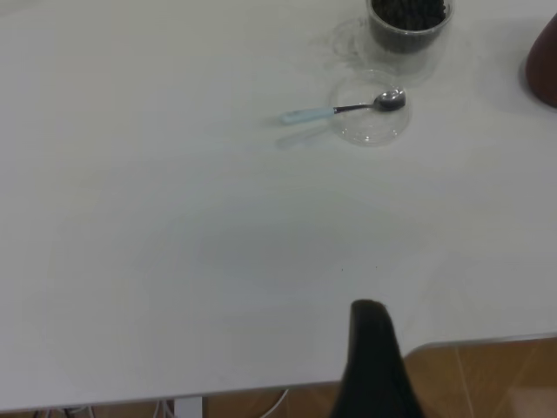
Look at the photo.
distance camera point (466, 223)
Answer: 505 mm
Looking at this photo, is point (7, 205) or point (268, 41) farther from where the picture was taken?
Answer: Point (268, 41)
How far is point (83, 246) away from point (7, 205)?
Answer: 90 mm
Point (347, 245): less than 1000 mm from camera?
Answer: Yes
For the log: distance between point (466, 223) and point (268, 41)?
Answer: 293 mm
